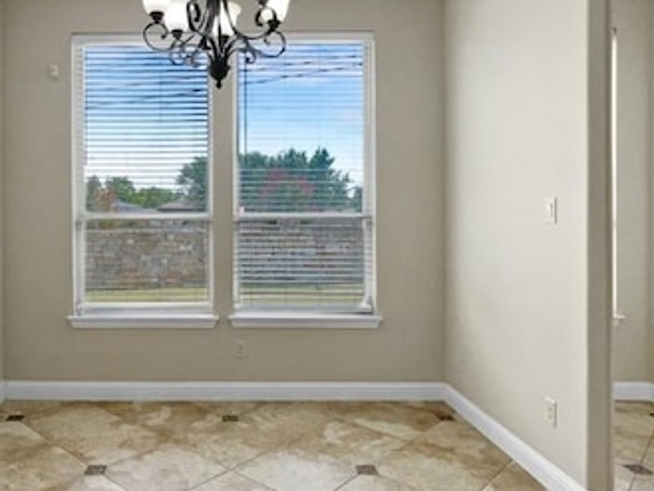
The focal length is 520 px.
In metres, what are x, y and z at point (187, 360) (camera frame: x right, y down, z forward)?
(-1.04, 0.84, 3.64)

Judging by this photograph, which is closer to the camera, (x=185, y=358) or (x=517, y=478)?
(x=517, y=478)

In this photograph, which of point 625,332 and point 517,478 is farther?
point 625,332

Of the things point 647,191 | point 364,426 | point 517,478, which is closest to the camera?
point 517,478

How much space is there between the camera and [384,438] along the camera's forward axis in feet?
10.7

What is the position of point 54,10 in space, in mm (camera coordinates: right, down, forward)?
(-1932, -1666, 3343)

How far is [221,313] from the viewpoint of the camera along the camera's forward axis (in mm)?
3688

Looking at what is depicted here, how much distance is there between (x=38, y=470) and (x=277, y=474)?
1263 millimetres

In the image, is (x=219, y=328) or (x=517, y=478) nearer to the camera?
(x=517, y=478)

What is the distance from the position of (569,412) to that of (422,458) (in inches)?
31.1

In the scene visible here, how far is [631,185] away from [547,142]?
172cm

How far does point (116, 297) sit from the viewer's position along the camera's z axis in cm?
357

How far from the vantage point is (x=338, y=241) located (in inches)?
153

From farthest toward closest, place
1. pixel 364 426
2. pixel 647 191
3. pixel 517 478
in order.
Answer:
pixel 647 191, pixel 364 426, pixel 517 478

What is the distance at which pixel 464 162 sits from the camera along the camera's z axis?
365 centimetres

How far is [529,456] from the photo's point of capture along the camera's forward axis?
296cm

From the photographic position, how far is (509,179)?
3.15 metres

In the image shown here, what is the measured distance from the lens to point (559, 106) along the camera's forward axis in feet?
8.94

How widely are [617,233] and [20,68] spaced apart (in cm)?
441

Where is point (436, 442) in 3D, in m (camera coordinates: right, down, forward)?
(0.60, 1.16, 3.25)

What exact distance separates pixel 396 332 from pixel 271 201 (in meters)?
1.31

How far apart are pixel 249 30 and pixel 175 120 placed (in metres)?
0.82

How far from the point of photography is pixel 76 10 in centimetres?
337
